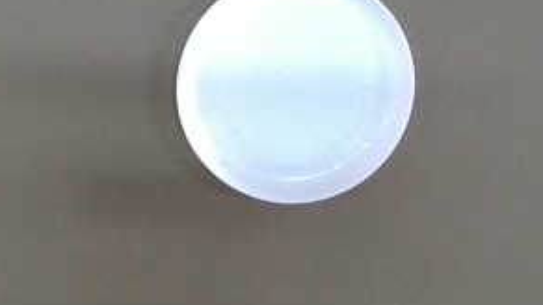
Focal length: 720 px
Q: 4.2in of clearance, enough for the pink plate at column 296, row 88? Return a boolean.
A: false
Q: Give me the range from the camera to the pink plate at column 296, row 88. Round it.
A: 0.57m
